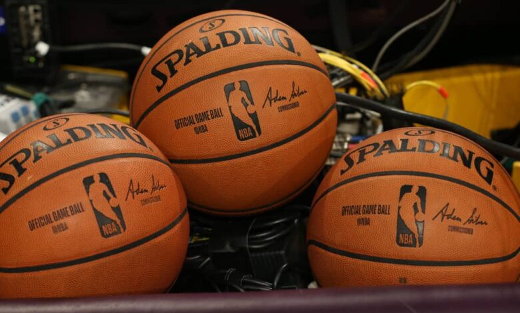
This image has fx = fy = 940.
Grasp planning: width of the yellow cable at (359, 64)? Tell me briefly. roughly 0.006 m
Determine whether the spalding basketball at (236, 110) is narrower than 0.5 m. yes
